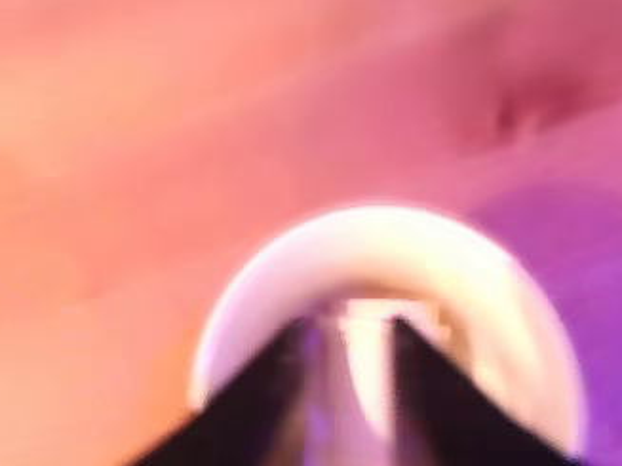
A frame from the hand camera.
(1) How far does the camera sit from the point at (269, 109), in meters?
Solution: That's 0.29 meters.
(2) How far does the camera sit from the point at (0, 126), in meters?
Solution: That's 0.29 meters.
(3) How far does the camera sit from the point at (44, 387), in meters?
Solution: That's 0.27 meters.
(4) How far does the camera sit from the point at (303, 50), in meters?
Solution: That's 0.29 meters.
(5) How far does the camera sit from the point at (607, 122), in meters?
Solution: That's 0.28 meters.
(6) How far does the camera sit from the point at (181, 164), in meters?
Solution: That's 0.28 meters.
